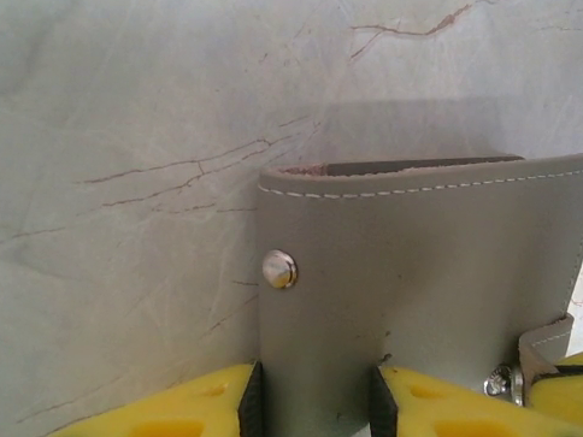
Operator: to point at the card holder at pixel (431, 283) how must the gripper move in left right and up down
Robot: Right by 2.2 centimeters / up by 2.0 centimeters
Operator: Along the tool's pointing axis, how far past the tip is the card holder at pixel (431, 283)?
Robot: 0.8 centimeters
